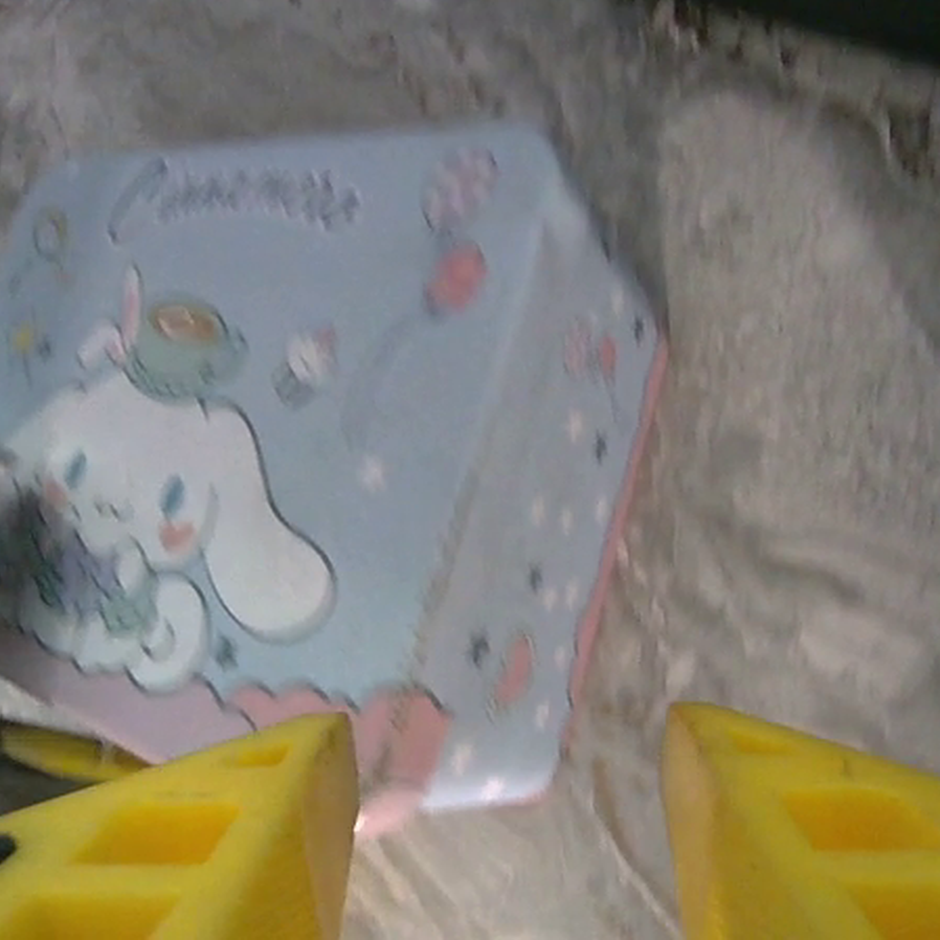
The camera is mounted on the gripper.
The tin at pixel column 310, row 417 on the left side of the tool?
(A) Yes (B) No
(A)
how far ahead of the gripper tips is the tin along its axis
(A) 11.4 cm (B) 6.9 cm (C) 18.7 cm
(B)
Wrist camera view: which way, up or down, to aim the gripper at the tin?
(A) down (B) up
(B)
